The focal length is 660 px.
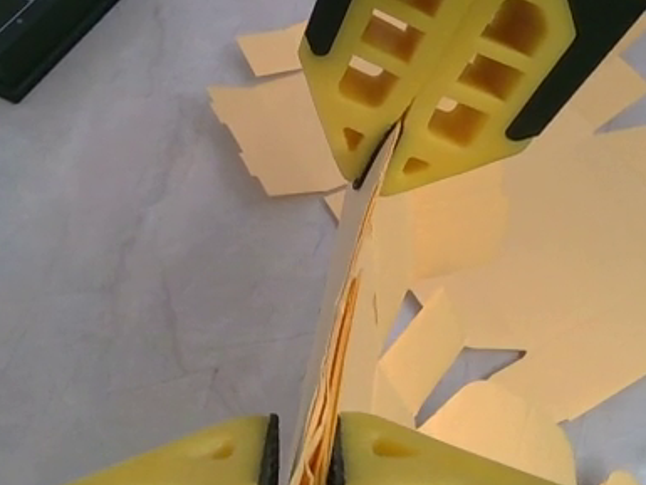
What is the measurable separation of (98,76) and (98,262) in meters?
0.153

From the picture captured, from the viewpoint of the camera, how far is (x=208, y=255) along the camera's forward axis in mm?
394

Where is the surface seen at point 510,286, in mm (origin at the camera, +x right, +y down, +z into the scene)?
(108, 25, 387)

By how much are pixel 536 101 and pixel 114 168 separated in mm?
346

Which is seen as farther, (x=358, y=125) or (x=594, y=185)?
(x=594, y=185)

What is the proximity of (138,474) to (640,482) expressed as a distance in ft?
1.092

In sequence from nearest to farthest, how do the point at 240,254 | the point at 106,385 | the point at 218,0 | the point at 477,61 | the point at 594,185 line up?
the point at 477,61 < the point at 106,385 < the point at 240,254 < the point at 594,185 < the point at 218,0

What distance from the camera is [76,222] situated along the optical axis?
1.318 ft

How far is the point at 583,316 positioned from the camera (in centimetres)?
37.8

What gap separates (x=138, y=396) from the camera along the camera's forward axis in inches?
13.83

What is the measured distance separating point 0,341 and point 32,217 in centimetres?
8.2

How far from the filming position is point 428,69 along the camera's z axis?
124mm

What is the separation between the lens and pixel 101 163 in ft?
1.392

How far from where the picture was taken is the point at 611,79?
467 millimetres

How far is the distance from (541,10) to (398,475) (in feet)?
0.271

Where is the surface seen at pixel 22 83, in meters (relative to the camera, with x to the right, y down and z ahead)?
(-0.211, -0.112, 0.447)

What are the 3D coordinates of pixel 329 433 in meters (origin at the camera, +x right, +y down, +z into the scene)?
(0.001, 0.024, 0.083)

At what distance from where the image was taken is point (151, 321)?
0.372 metres

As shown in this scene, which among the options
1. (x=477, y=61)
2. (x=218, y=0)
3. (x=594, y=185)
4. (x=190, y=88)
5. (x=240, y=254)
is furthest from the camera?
(x=218, y=0)

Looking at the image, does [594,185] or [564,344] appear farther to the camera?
[594,185]

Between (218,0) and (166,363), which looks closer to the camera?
(166,363)

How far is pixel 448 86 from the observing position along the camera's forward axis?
127 millimetres

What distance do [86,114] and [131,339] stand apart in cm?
17.2
